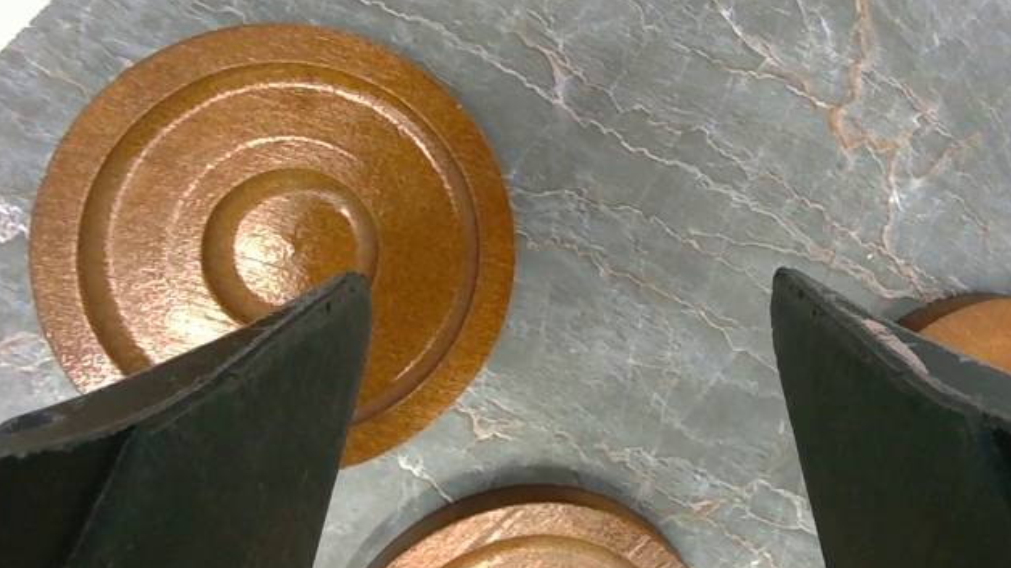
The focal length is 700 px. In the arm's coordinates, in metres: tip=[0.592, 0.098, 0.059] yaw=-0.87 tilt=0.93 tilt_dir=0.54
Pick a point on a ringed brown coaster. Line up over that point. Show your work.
Ringed brown coaster: at (272, 163)
Going straight down, the gripper lands at: (536, 274)
Offset right in the picture ~ -0.065 m
Offset up in the picture ~ 0.029 m
Picture right, in the arm's axes = (cos(yaw), sin(yaw)) = (cos(-0.87), sin(-0.87)) = (0.645, -0.764)
Picture up, in the arm's axes = (-sin(yaw), cos(yaw)) = (0.764, 0.645)
Move = offset right * picture right + offset up * picture up = -0.065 * (0.645, -0.764) + 0.029 * (0.764, 0.645) = (-0.020, 0.068) m
Target = tip + move = (0.592, 0.098) + (-0.020, 0.068) = (0.572, 0.166) m
Length of the move = sqrt((-0.020)**2 + 0.068**2) = 0.071 m
Lined up to begin with (within 0.02 m)? 0.071 >= 0.02, so no
